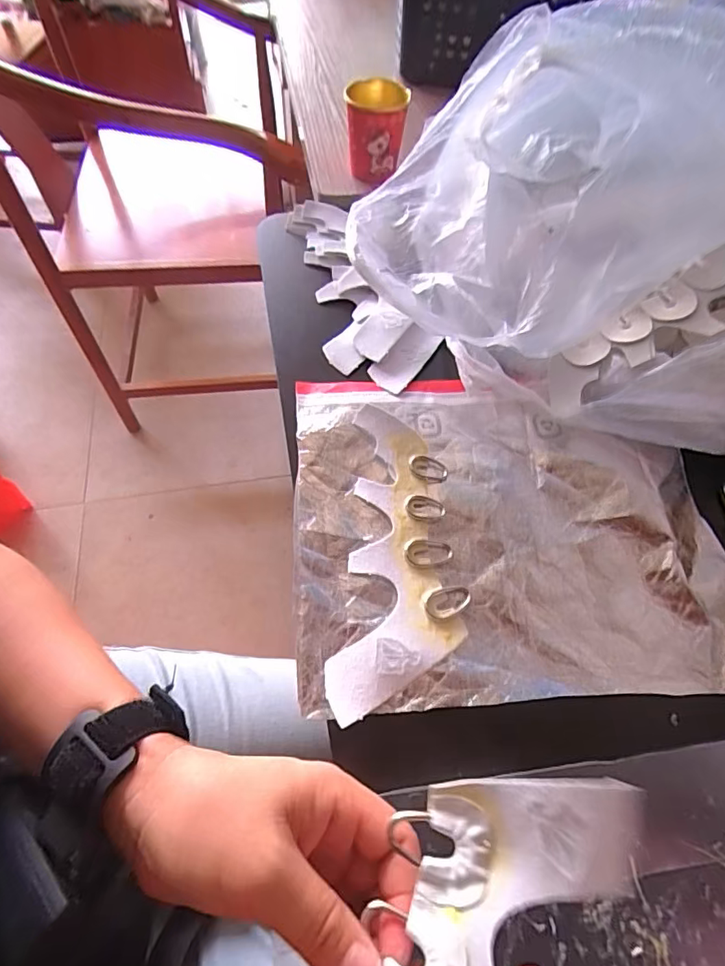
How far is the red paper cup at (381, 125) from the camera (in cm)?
51.0
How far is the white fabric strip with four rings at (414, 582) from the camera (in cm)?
33.4
